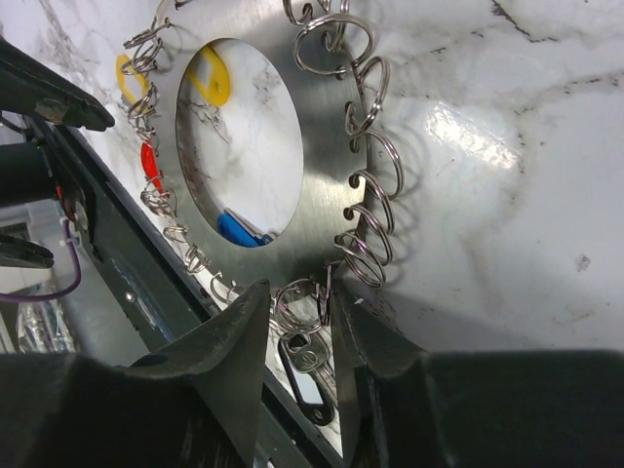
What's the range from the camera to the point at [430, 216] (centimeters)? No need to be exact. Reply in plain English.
The camera is separated from the point at [430, 216] by 11 cm.

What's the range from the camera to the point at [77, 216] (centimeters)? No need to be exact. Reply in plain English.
From where the picture was taken, the point at [77, 216] is about 40 cm away.

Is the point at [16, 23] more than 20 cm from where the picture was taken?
yes

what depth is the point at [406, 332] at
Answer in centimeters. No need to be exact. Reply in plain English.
The z-distance from the camera to the point at [406, 332] is 13 cm.

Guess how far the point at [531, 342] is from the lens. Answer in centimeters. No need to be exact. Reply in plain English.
The point at [531, 342] has a depth from the camera of 10 cm.

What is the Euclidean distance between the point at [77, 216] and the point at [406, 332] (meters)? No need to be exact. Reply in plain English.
Between the point at [77, 216] and the point at [406, 332], the distance is 0.39 m.

